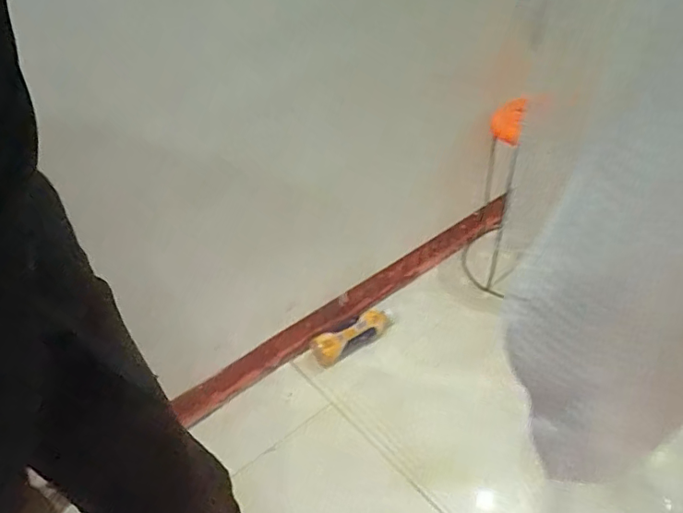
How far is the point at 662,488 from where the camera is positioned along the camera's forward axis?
898 millimetres

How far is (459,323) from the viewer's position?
124.9 centimetres

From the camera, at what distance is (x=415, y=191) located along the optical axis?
1.621 meters

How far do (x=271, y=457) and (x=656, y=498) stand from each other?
0.696 m

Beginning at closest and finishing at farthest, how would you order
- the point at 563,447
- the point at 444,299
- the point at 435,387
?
the point at 563,447 < the point at 435,387 < the point at 444,299

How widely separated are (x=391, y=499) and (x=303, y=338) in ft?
1.398

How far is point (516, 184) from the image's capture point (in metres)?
1.410

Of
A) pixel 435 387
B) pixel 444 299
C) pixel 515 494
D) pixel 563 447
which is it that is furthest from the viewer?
pixel 444 299

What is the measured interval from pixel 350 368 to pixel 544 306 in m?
0.964

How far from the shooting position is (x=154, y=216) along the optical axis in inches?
31.85

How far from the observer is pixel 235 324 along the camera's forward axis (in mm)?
1043

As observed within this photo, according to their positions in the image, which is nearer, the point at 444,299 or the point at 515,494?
the point at 515,494

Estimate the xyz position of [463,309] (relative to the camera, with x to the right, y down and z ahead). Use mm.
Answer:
(300, 130, 1266)

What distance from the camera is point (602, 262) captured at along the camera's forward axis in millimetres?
254

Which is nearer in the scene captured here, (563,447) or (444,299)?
(563,447)

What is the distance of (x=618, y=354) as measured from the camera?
0.272m

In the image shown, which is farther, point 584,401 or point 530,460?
point 530,460

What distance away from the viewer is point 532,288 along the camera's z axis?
0.290m

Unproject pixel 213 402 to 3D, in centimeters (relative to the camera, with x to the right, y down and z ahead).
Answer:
(-27.6, 31.6, 111.6)

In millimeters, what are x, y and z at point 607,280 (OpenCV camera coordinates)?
(132, 12, 256)

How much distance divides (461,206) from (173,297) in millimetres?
941

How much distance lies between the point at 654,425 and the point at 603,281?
9.9 centimetres

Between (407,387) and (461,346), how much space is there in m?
0.163
